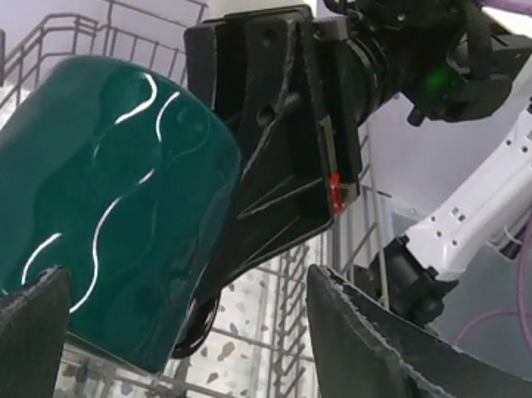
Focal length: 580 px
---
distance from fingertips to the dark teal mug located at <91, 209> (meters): 0.037
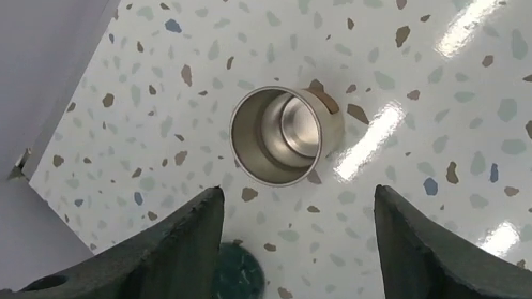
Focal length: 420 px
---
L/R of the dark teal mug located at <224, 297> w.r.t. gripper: left
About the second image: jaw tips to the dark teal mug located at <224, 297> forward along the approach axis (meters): 0.049
